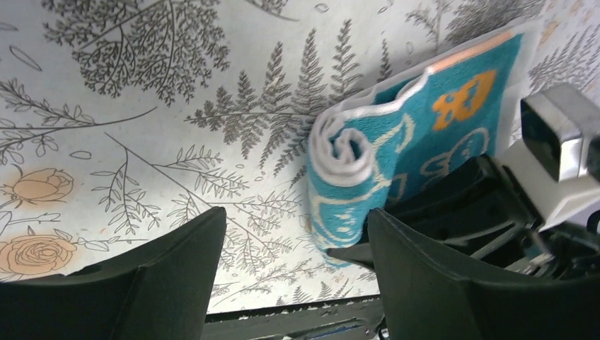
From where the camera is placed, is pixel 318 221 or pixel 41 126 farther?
pixel 318 221

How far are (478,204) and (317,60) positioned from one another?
135 mm

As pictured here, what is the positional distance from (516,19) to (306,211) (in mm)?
190

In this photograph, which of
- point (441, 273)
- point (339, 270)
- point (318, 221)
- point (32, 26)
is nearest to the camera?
point (441, 273)

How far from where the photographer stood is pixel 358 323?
448mm

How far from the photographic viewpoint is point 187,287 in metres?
0.100

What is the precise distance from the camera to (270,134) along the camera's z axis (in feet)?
0.541

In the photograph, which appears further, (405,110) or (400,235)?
(405,110)

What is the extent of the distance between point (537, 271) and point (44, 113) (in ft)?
0.953

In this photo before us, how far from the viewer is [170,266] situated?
0.286 ft

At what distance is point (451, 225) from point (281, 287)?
155 mm

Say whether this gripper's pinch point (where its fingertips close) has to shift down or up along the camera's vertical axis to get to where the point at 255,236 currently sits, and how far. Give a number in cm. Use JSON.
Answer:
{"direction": "down", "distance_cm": 2.4}

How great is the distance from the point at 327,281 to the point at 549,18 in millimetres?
292

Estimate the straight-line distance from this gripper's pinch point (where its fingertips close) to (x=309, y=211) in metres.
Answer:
0.076

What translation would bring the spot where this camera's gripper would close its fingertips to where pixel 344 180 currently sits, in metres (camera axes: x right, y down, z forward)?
(0.027, -0.016, 0.019)

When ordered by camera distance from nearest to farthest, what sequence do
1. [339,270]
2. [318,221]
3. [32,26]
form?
[32,26], [318,221], [339,270]

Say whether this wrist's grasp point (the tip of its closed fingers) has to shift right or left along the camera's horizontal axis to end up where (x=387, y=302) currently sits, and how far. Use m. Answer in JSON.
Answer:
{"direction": "right", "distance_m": 0.036}

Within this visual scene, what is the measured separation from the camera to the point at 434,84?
18.4 cm

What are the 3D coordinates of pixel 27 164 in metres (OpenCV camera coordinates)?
(-0.106, -0.003, 0.116)

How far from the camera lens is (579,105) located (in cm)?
15.8

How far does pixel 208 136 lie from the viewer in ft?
0.482

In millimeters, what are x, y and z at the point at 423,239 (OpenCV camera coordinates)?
(41, 22, 101)

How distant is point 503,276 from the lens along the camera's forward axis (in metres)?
0.068

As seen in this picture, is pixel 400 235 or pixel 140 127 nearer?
pixel 400 235

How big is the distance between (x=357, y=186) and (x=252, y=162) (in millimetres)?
61

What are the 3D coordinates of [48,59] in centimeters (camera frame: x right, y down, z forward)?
(-8.5, -3.8, 10.1)

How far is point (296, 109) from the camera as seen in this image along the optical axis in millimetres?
163
